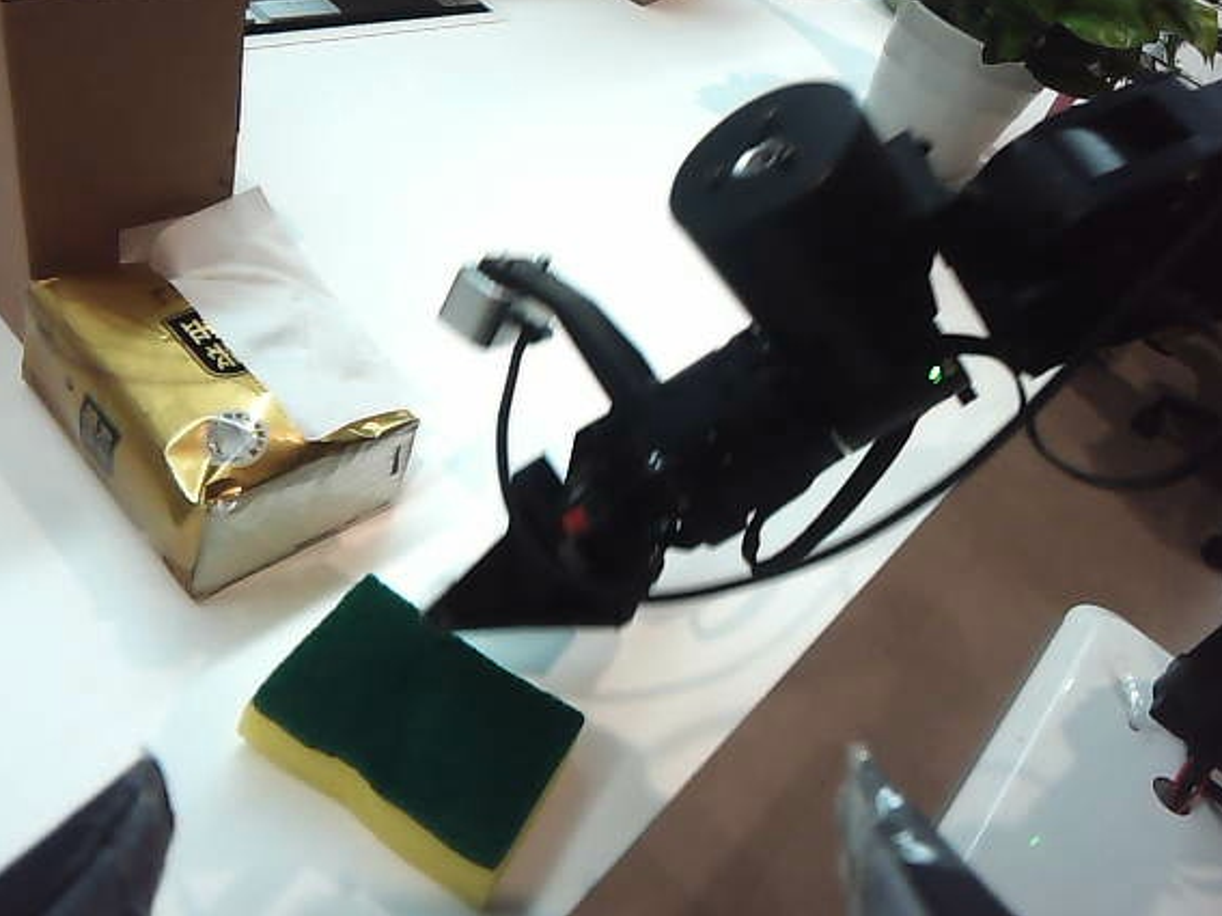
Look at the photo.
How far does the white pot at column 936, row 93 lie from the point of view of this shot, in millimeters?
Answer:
869 mm
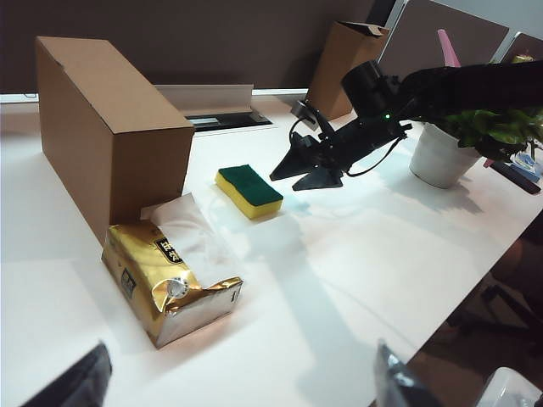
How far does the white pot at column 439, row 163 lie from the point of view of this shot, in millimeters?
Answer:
909 mm
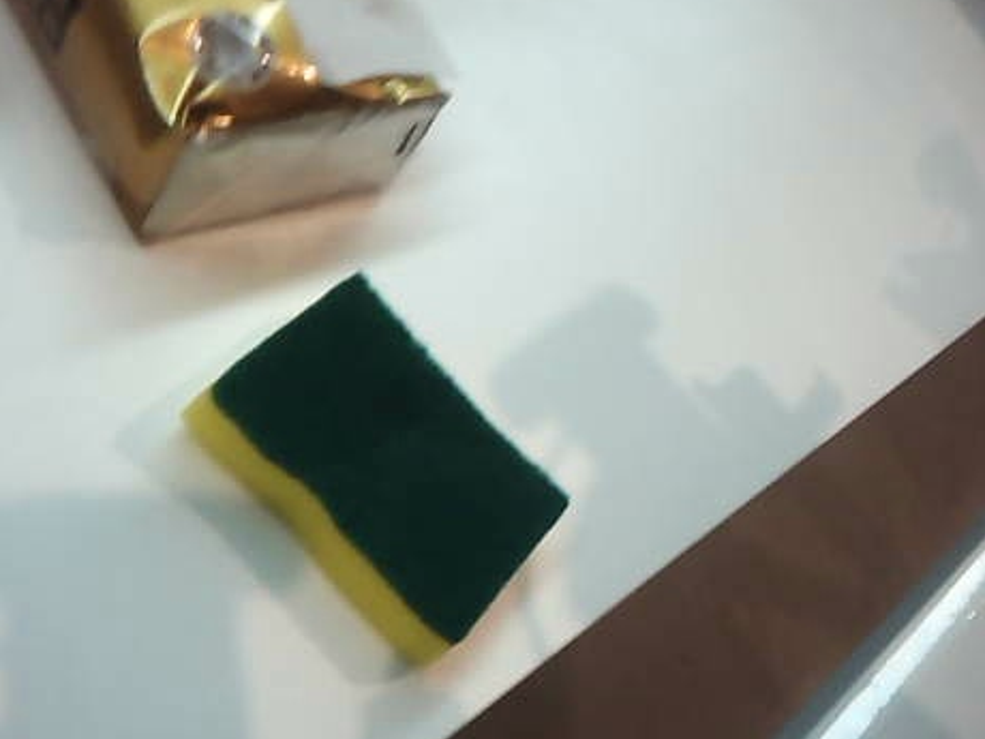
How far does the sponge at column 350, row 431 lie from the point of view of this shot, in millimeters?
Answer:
285 mm
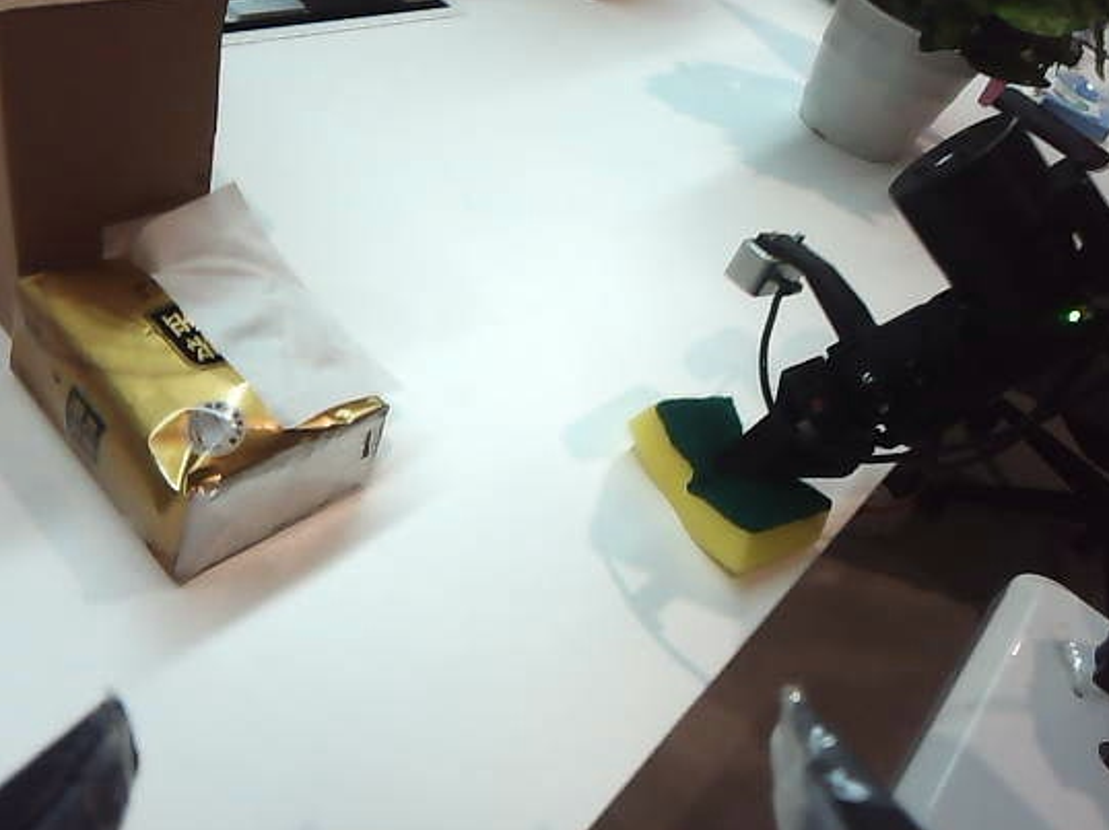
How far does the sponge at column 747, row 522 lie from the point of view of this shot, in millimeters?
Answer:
470 mm
